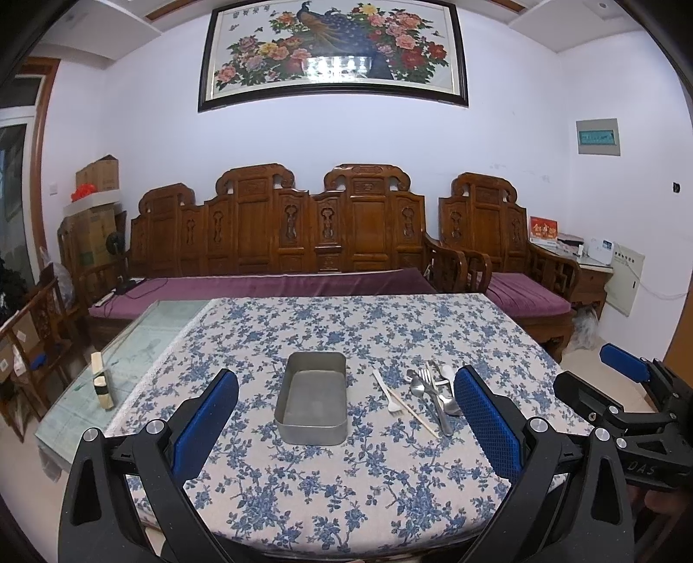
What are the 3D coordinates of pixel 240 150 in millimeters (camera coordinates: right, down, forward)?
(-672, -912, 1417)

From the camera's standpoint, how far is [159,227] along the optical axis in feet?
4.915

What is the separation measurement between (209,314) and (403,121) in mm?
1513

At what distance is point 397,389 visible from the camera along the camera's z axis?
52.6cm

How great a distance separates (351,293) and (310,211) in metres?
0.606

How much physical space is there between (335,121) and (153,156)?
1.334 meters

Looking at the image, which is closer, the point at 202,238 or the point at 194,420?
the point at 194,420

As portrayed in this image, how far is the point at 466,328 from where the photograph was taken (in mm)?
742

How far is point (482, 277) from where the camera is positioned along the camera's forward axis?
3.475 feet

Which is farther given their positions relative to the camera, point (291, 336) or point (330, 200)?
point (330, 200)

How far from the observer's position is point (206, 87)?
3.957 feet

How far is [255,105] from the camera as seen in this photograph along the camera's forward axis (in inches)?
51.54

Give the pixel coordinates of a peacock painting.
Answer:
(333, 52)

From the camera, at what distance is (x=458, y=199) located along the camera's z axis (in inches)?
59.88

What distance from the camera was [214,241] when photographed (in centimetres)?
153.4

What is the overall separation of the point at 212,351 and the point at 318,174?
4.077ft

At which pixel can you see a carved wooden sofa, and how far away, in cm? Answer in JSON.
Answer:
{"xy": [276, 234], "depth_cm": 153.9}

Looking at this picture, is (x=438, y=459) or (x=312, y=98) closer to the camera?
(x=438, y=459)

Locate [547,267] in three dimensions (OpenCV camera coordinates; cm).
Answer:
(127.8, -17.4, 133.5)
